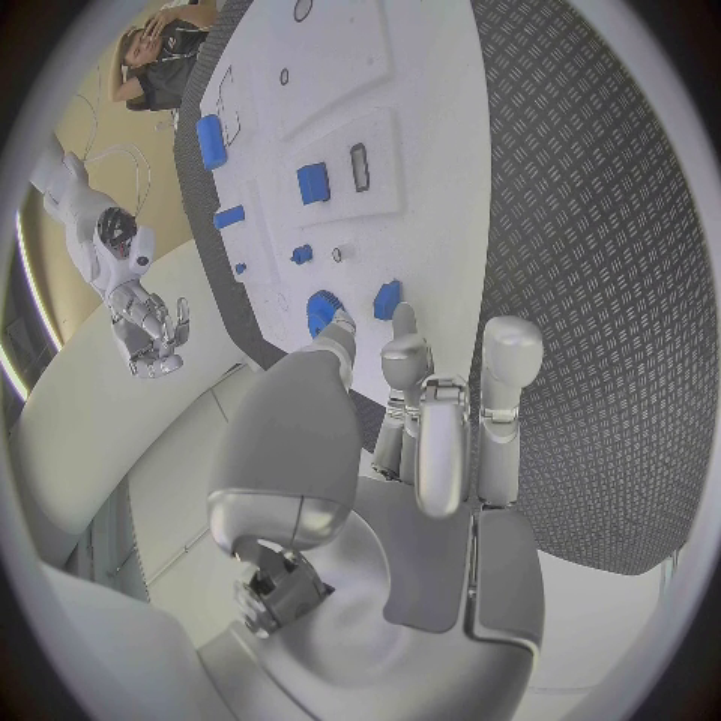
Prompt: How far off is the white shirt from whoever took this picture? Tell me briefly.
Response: This image doesn't seem to have a white shirt in it.

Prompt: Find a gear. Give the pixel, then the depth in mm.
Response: (320,314), 194 mm

